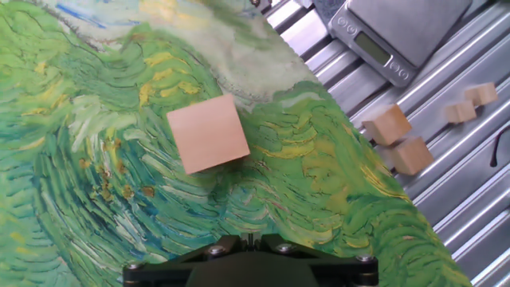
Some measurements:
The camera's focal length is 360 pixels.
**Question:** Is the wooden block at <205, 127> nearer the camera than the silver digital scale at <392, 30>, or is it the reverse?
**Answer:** the wooden block

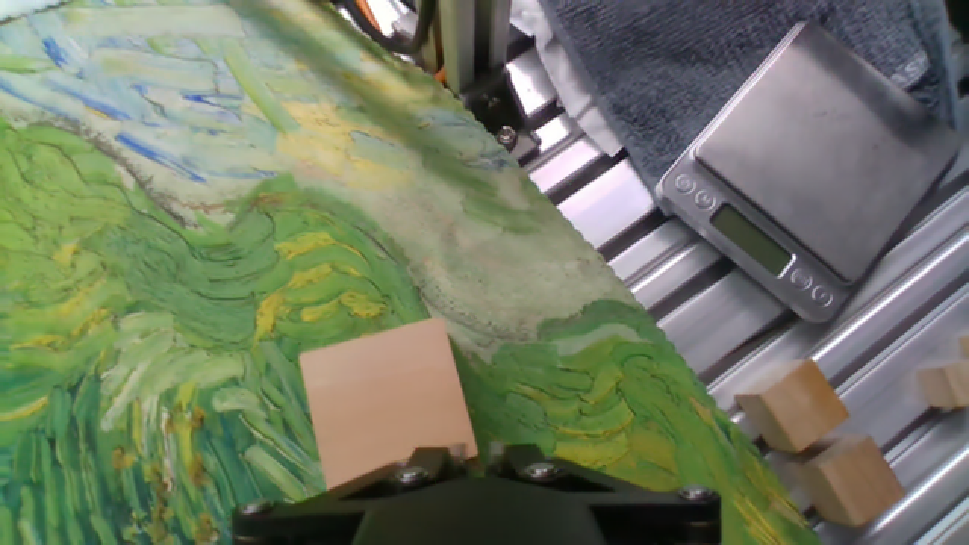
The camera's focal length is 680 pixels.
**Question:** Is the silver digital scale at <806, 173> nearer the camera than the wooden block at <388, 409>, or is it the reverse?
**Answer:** the wooden block

